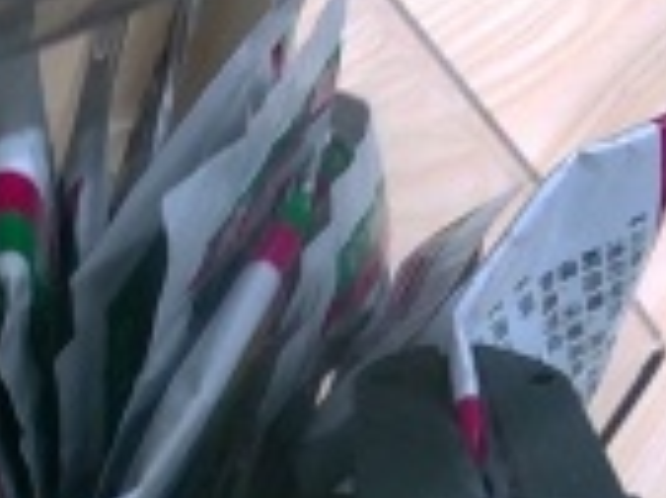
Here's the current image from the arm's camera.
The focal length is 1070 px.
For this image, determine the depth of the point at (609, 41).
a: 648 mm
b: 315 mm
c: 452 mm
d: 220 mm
c: 452 mm

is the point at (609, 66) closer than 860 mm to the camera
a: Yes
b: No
a: Yes

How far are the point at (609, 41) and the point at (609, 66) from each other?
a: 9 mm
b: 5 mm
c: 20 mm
c: 20 mm

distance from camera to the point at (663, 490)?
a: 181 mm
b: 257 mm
b: 257 mm

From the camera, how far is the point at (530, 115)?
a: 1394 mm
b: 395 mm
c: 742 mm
b: 395 mm

